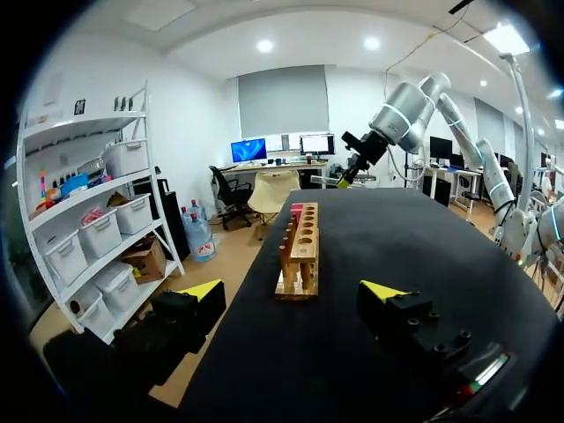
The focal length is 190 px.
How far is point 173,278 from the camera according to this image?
141.0 centimetres

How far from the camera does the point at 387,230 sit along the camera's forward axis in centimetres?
47.1

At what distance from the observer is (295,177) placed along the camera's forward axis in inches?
82.54

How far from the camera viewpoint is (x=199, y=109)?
217.0 cm

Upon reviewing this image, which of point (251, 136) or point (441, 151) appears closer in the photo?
point (441, 151)

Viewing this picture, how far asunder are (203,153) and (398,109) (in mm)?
2701

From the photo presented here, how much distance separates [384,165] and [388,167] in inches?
3.18

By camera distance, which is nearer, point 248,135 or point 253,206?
point 253,206

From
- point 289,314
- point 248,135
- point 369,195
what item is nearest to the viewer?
point 289,314

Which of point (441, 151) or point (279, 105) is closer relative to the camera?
point (441, 151)

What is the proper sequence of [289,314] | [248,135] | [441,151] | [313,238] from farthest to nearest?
1. [248,135]
2. [441,151]
3. [313,238]
4. [289,314]

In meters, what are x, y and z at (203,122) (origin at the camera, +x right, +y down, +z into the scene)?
(-1.309, -1.383, 2.308)

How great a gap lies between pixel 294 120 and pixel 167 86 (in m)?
2.055

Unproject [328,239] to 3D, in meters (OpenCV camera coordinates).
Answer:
(0.095, 0.060, 0.461)

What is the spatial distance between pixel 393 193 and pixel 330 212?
1.445 feet

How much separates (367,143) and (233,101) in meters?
3.225

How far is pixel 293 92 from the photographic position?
2613 mm

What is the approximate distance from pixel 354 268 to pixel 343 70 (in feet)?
10.936

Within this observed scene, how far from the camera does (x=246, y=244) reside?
1999 millimetres

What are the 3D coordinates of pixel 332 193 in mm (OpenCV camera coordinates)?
(205, -108, 889)

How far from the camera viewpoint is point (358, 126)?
2704mm

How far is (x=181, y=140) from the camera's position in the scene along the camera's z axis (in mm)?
1969

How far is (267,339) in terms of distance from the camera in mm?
205
